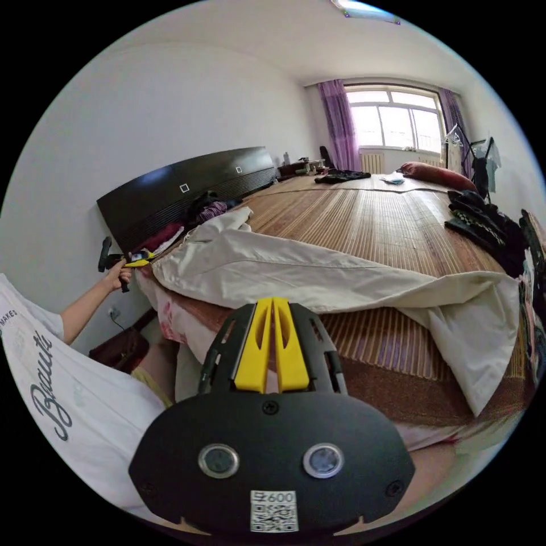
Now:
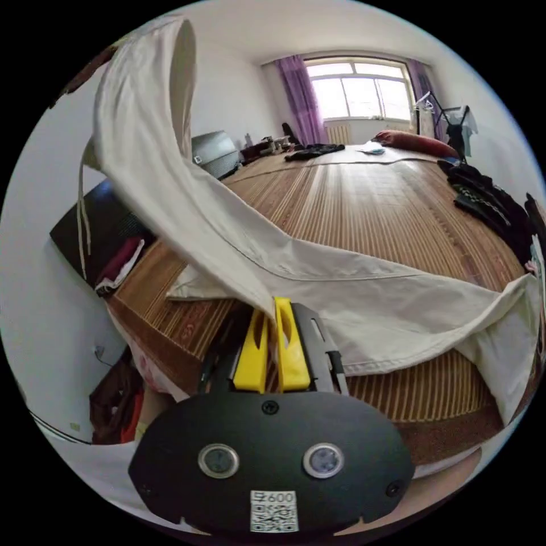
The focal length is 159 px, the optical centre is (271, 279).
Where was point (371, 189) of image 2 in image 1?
[376, 211]
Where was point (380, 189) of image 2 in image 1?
[383, 211]
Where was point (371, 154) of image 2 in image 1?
[390, 184]
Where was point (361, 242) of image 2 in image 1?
[350, 245]
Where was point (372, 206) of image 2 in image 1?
[370, 223]
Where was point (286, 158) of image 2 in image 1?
[316, 180]
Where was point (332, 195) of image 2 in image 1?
[342, 213]
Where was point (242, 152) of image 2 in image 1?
[279, 169]
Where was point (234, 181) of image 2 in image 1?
[267, 194]
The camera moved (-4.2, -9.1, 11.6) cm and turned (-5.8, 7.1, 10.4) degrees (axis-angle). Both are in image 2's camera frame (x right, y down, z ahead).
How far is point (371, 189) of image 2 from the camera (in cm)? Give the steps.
Same point in image 1: (376, 211)
Lens distortion: too large to triangulate
Estimated depth: about 42.3 cm
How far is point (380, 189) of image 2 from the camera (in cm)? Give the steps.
Same point in image 1: (383, 211)
Lens distortion: too large to triangulate
Estimated depth: about 41.5 cm
